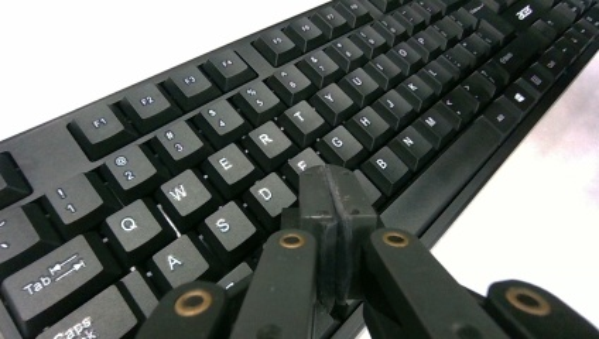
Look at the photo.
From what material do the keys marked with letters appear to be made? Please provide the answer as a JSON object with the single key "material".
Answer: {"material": "plastic"}
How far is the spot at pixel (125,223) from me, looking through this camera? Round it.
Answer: 10 centimeters
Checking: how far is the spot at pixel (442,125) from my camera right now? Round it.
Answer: 15 centimeters
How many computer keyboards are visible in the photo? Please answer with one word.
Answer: One
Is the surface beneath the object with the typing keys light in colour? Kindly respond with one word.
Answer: Yes
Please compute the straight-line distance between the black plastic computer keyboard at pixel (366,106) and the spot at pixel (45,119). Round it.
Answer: 14 centimeters
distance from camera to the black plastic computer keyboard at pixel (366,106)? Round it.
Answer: 14 centimeters
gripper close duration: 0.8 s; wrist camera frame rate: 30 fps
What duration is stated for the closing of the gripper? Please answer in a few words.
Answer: 0.8 seconds
